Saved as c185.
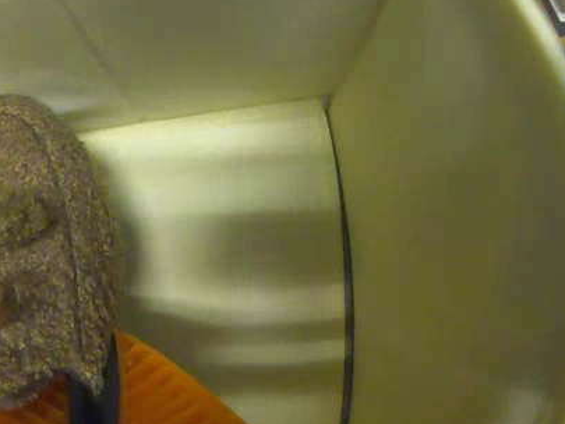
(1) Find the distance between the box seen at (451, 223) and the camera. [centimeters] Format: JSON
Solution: {"estimate_cm": 12.0}
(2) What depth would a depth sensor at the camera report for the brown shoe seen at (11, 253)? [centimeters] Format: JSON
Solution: {"estimate_cm": 10.4}
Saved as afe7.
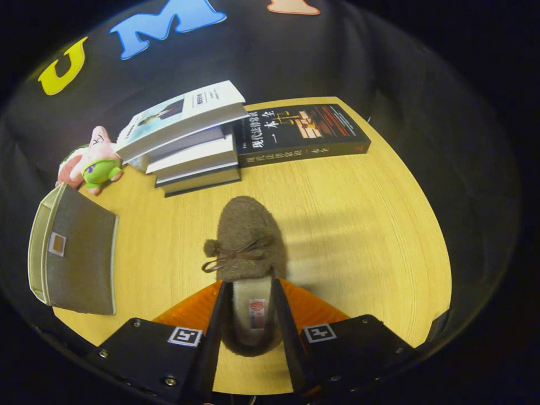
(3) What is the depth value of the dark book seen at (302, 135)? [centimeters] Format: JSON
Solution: {"estimate_cm": 33.3}
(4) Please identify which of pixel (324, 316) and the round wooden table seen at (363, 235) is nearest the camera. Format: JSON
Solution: {"estimate": "pixel (324, 316)"}
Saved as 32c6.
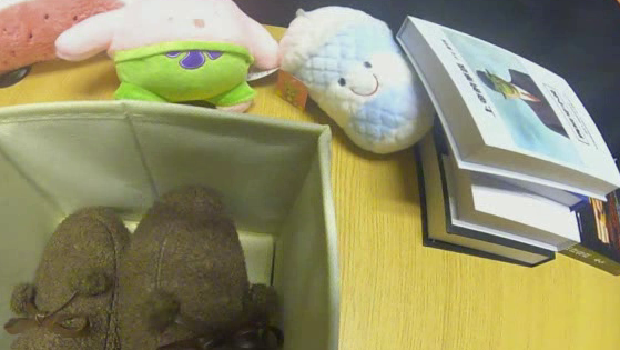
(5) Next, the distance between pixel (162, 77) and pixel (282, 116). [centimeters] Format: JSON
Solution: {"estimate_cm": 14.3}
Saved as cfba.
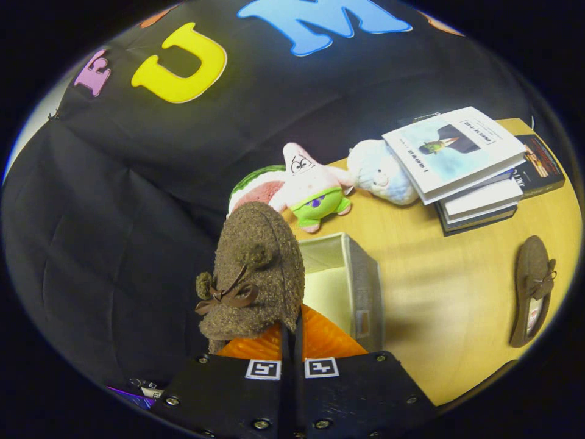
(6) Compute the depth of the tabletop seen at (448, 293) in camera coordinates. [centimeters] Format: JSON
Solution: {"estimate_cm": 24.8}
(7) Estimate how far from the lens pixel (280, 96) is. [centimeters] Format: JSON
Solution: {"estimate_cm": 44.4}
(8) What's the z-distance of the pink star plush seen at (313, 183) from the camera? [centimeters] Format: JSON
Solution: {"estimate_cm": 43.4}
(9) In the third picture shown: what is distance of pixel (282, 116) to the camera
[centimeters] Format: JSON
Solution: {"estimate_cm": 39.9}
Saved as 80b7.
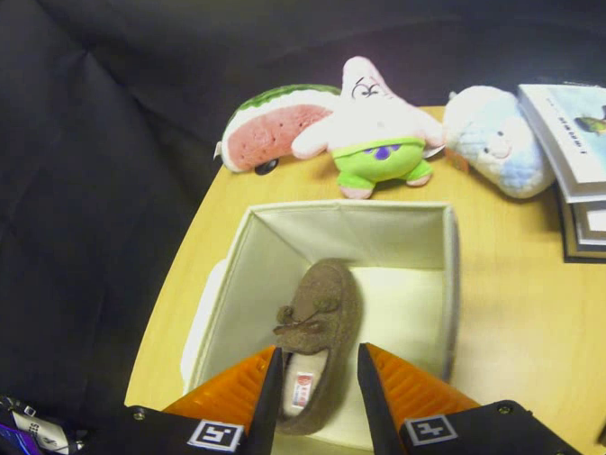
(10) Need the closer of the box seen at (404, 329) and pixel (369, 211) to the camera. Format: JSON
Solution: {"estimate": "pixel (369, 211)"}
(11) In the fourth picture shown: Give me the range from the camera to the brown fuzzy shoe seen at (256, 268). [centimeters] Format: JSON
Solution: {"estimate_cm": 12.0}
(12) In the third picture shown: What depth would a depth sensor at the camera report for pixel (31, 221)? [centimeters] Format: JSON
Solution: {"estimate_cm": 18.4}
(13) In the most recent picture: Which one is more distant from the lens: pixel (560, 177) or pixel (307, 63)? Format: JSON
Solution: {"estimate": "pixel (307, 63)"}
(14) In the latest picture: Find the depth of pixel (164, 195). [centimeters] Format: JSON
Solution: {"estimate_cm": 85.1}
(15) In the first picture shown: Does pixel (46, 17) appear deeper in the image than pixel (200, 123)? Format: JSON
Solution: {"estimate": false}
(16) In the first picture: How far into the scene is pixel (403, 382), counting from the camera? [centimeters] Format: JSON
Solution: {"estimate_cm": 15.7}
